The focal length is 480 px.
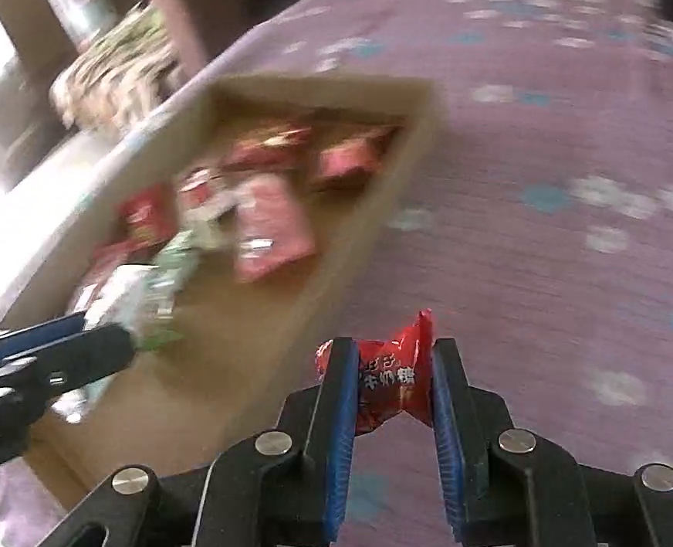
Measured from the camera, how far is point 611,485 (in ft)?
0.231

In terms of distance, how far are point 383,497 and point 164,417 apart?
11.7 cm

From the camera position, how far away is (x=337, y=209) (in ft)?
0.896

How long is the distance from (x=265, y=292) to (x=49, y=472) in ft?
0.515

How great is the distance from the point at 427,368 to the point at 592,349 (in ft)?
0.345

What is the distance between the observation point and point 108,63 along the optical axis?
76.73 inches

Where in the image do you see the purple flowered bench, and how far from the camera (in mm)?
(647,276), 188 mm

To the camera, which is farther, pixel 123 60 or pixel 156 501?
pixel 123 60

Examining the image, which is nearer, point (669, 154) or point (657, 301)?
point (657, 301)

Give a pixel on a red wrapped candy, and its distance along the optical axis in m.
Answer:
(389, 376), 0.118 m

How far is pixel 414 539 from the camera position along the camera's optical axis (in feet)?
0.524

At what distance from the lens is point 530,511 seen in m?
0.064

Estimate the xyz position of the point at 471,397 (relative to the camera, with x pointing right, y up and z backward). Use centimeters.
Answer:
(2.8, -2.7, -9.6)

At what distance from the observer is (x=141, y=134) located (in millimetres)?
422

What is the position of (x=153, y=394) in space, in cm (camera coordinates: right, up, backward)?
(-9.8, -6.5, -23.5)

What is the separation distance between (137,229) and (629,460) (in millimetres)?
305

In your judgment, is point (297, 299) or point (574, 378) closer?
point (574, 378)

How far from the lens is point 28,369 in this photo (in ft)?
0.457

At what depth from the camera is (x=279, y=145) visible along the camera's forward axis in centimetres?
30.2
